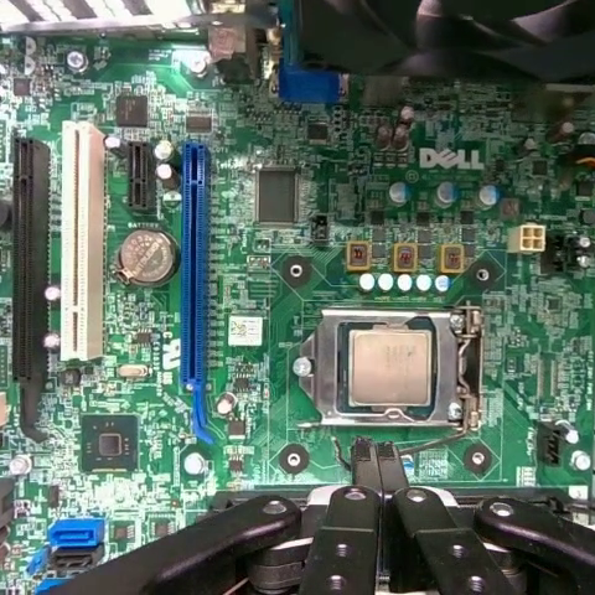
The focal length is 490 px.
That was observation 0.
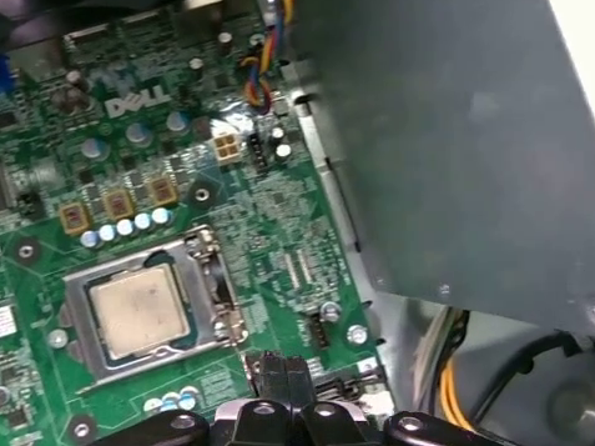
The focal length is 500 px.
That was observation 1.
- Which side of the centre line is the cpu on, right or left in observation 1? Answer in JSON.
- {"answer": "left"}
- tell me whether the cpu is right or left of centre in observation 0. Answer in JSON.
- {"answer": "right"}
